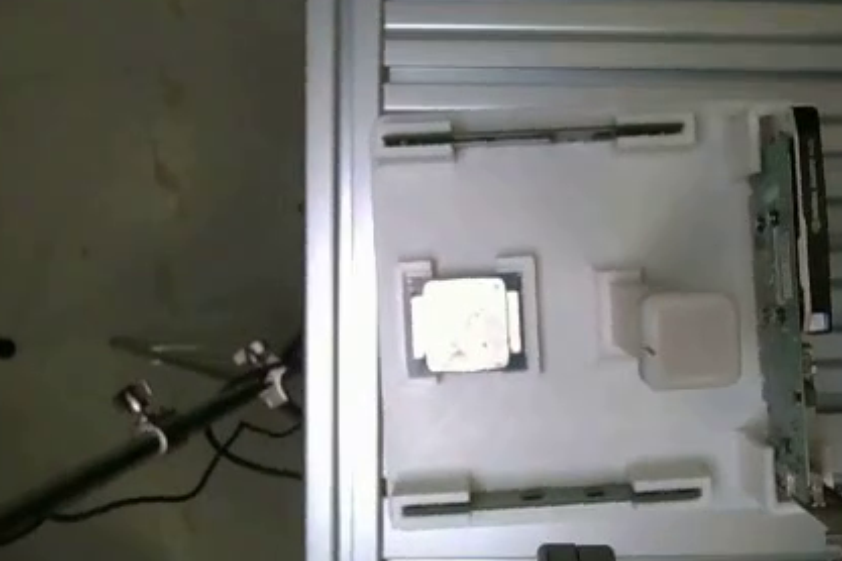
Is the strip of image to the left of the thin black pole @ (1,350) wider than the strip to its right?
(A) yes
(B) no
(B) no
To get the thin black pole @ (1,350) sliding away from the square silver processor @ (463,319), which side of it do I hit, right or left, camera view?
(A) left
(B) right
(B) right
